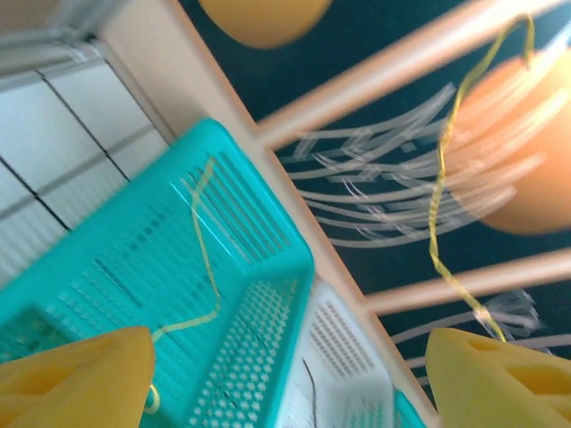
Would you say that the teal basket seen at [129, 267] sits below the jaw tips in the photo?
no
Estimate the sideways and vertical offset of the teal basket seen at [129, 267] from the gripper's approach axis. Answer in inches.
6.8 in left, then 5.9 in down
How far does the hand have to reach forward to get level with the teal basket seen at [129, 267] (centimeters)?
25.0 cm
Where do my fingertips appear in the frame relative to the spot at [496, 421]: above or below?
above
